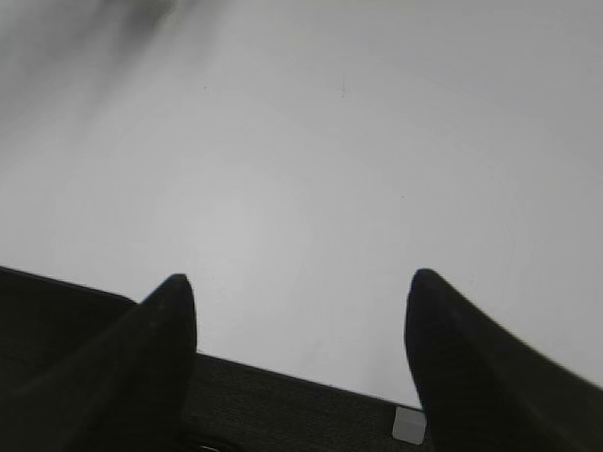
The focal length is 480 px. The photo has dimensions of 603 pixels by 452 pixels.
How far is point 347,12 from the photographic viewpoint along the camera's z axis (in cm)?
43.4

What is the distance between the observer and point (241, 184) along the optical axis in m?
0.363

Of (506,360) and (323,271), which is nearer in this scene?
(506,360)

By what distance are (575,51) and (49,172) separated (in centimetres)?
44.2

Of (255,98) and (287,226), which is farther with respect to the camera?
(255,98)

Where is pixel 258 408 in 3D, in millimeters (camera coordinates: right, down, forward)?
(-81, 343, 920)

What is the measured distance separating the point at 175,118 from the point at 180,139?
0.021 metres

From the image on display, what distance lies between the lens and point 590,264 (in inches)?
12.95

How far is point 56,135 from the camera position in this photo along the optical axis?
15.16 inches

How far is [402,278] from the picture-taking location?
328 millimetres

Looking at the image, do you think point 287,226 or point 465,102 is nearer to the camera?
point 287,226

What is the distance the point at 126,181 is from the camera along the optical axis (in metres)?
0.366

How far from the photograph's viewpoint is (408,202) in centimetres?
35.2

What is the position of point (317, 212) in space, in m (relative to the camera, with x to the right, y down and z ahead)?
(0.011, -0.010, 0.351)

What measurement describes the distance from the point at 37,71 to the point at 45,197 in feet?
0.418

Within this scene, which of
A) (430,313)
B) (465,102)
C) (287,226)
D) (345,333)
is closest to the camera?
(430,313)

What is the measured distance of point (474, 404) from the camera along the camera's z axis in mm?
82

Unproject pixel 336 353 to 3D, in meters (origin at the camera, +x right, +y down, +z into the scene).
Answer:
(0.023, 0.082, 0.309)

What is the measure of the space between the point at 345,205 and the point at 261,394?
0.676 metres

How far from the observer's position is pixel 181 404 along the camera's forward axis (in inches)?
4.39

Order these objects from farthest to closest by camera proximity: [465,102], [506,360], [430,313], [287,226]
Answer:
[465,102], [287,226], [430,313], [506,360]

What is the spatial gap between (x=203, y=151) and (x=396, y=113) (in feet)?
0.516

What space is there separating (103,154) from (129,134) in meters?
0.026
